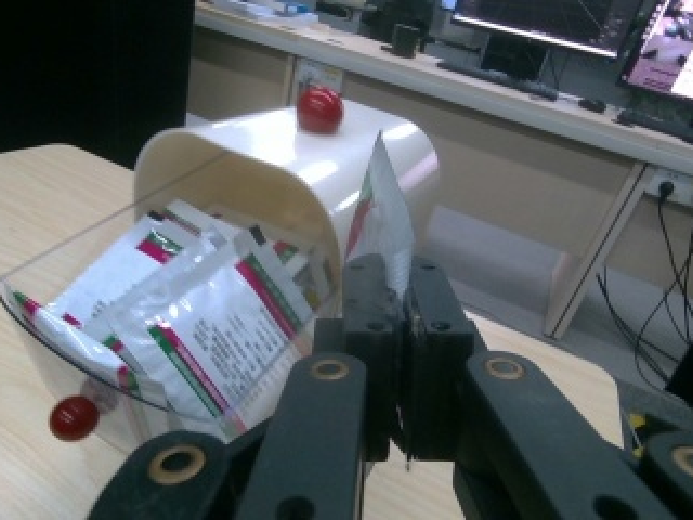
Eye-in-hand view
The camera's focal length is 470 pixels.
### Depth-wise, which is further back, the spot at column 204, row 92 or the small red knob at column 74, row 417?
The spot at column 204, row 92

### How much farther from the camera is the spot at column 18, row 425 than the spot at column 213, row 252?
Approximately 0.09 m

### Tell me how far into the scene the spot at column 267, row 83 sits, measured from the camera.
Approximately 1.67 m

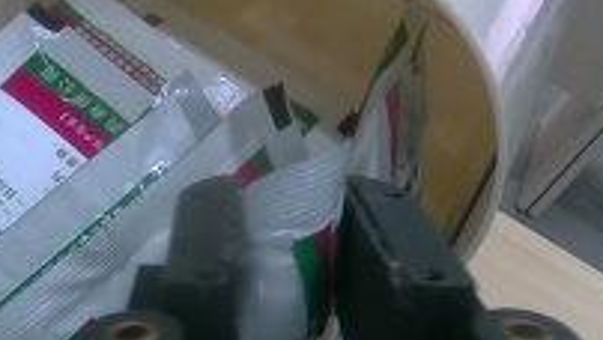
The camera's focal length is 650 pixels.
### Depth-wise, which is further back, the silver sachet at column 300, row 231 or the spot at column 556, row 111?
The spot at column 556, row 111

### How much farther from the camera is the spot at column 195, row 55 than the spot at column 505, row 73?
Approximately 0.06 m

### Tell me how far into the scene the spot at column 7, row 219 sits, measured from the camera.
Approximately 0.13 m

